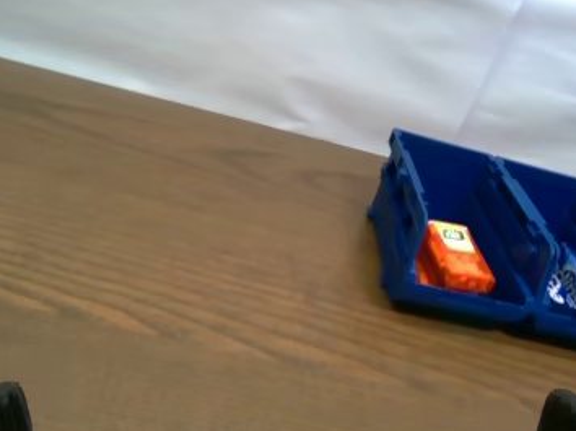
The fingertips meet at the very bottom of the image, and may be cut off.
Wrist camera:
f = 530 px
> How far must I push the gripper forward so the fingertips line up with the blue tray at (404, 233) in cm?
28.3
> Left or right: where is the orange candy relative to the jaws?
right
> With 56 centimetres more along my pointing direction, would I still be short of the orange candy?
no
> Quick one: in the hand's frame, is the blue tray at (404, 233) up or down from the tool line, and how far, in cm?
down 10.6
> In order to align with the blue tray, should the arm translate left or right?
right
